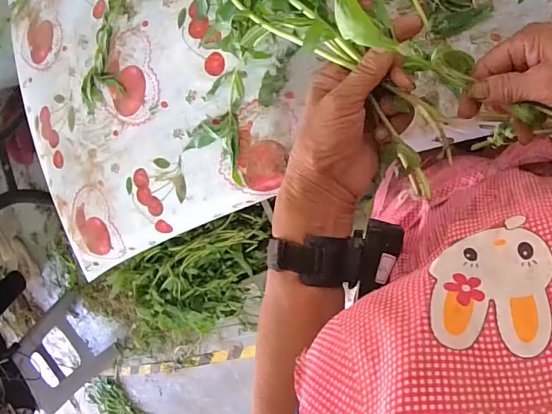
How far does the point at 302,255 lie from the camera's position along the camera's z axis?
306mm

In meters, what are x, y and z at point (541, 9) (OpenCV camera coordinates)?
(0.220, -0.195, 0.320)

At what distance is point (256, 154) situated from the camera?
473mm

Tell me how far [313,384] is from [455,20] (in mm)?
331

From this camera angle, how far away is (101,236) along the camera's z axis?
0.608 m

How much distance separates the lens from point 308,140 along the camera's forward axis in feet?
0.993

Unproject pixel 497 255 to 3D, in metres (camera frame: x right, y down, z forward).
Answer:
(0.112, 0.024, 0.200)

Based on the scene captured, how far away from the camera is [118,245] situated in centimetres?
60.5

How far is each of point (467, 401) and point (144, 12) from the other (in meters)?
0.519

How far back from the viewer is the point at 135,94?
0.513m

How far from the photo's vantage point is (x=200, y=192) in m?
0.518

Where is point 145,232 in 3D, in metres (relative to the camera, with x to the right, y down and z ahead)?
(-0.181, 0.027, 0.575)

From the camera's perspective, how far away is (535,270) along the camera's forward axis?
0.183m

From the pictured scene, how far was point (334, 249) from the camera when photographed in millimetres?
317
